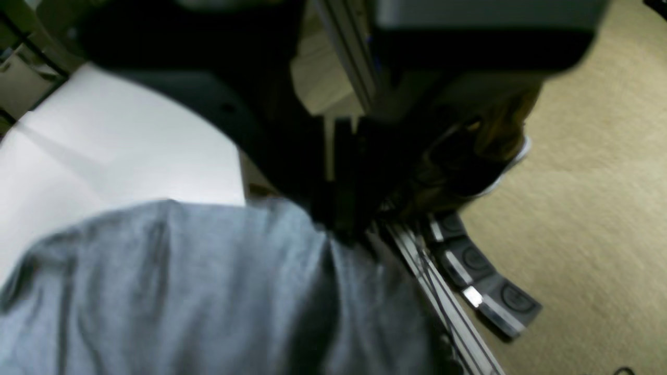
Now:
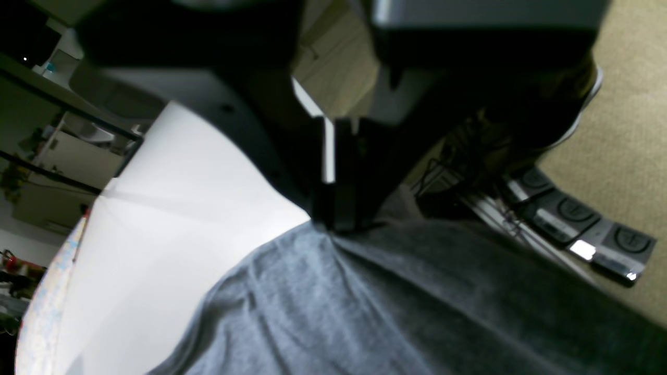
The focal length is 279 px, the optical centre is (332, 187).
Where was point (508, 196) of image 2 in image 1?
[427, 233]
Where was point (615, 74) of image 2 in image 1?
[542, 149]
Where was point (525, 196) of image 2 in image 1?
[440, 236]
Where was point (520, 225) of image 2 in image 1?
[428, 262]
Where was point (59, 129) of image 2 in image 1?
[16, 53]
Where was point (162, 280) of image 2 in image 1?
[23, 229]
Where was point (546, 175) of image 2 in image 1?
[462, 222]
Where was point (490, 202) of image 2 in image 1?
[410, 235]
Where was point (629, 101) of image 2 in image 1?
[548, 175]
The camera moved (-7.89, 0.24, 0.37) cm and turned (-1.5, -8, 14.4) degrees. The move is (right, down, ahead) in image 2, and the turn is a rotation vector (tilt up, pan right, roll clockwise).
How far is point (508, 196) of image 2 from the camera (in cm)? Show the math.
In image 1: (427, 233)
Lens distortion: small
Corrected for the turn = (427, 233) rotated by (1.5, 8, -14.4) degrees = (481, 197)
Parallax in x = 481 - 508 = -27 px
Pixels from centre = 481 - 332 = 149 px
Depth = (focal length × move right - pixels from centre × move ahead) / parallax = (279 × (-7.89) - 149 × 0.37) / (-27) = (-2201.31 - 55.13) / (-27) = -2256.44 / (-27) = 83.6 cm
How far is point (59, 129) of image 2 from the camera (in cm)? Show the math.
In image 1: (16, 53)
Lens distortion: too large to triangulate
Depth by eye ≈ 342.0 cm
